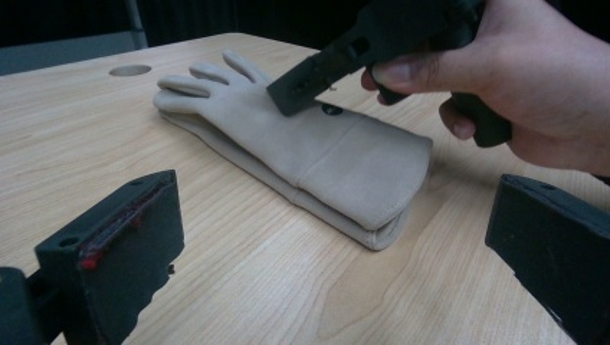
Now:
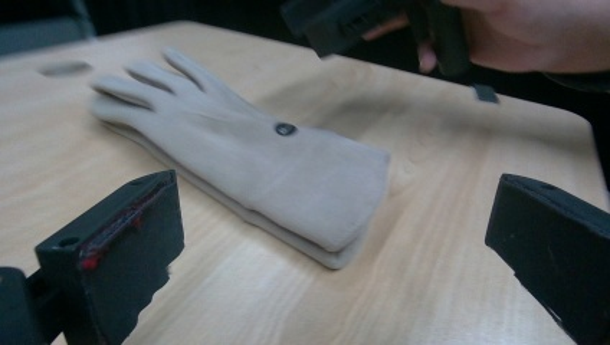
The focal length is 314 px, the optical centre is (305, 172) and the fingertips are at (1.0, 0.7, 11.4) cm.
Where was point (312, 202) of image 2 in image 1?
[354, 181]
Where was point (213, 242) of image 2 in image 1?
[262, 218]
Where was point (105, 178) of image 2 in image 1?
[166, 161]
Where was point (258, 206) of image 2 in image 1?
[304, 184]
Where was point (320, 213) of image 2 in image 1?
[361, 192]
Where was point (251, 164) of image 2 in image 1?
[298, 143]
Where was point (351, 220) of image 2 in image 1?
[391, 201]
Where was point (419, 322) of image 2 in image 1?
[457, 304]
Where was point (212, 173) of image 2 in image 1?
[264, 151]
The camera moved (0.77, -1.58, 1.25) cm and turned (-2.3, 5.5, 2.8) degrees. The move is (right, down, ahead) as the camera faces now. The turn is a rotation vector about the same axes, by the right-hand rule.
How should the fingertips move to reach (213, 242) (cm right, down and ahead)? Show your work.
Match in image 1: (262, 218)
Lens distortion: small
Without the rotation = (262, 218) rotated by (2.3, -5.5, -2.8) degrees = (233, 209)
Parallax in y = 209 - 242 = -33 px
Pixels from centre = 209 - 172 = 37 px
Depth = (focal length × move down - pixels from centre × move ahead) / parallax = (314 × (-1.58) - 37 × 1.25) / (-33) = (-496.12 - 46.25) / (-33) = -542.37 / (-33) = 16.4 cm
Right of the camera = (x - centre x) × depth / focal length = (213 - 305) × 16.4 / 314 = -4.8 cm
Down from the camera = (y - centre y) × depth / focal length = (242 - 172) × 16.4 / 314 = 3.7 cm
From the fingertips = (right, down, depth) - fingertips = (-4.8, 3.7, 16.4) - (1.0, 0.7, 11.4) = (-5.8, 3.0, 5.0) cm
Is that point where the fingertips would close? no
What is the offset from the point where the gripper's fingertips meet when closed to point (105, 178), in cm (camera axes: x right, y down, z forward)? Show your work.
Match in image 1: (166, 161)
Lens distortion: small
Without the rotation = (166, 161) rotated by (2.3, -5.5, -2.8) degrees = (127, 155)
Parallax in y = 155 - 178 = -23 px
Pixels from centre = 155 - 172 = -17 px
Depth = (focal length × move down - pixels from centre × move ahead) / parallax = (314 × (-1.58) - (-17) × 1.25) / (-23) = (-496.12 - (-21.25)) / (-23) = -474.87 / (-23) = 20.6 cm
Right of the camera = (x - centre x) × depth / focal length = (105 - 305) × 20.6 / 314 = -13.1 cm
Down from the camera = (y - centre y) × depth / focal length = (178 - 172) × 20.6 / 314 = 0.4 cm
From the fingertips = (right, down, depth) - fingertips = (-13.1, 0.4, 20.6) - (1.0, 0.7, 11.4) = (-14.1, -0.3, 9.2) cm
Is that point where the fingertips would close? no
